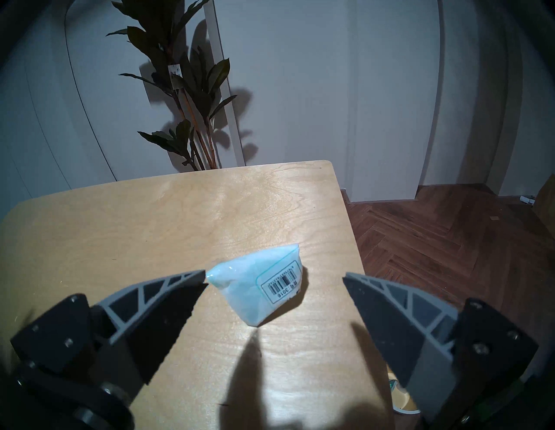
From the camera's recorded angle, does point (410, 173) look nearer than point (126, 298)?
No

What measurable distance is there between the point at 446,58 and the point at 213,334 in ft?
6.098

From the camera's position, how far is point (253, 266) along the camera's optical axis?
172mm

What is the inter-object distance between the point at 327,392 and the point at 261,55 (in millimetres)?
1565

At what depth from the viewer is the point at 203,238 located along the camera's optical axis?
0.283 meters

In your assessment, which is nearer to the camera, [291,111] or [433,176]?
[291,111]

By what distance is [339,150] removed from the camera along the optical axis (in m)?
1.527

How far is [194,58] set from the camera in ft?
3.411

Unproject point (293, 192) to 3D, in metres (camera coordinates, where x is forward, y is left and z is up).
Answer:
(0.343, -0.030, 0.037)

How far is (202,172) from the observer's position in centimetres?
45.7

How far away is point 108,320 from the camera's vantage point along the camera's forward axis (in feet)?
0.198

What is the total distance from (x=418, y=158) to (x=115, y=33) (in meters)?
1.943

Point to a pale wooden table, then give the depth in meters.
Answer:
[168,216], 0.336 meters

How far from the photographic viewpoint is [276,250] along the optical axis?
7.28 inches

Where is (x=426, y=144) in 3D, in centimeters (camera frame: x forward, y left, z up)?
(124.7, -98.6, 46.2)

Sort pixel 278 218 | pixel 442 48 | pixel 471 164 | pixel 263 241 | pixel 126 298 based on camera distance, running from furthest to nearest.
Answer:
pixel 471 164
pixel 442 48
pixel 278 218
pixel 263 241
pixel 126 298

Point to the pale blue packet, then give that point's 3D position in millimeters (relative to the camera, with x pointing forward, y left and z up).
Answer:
(258, 282), at (168, 13, -54)

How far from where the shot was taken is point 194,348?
168 mm

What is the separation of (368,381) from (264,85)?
1.542 m
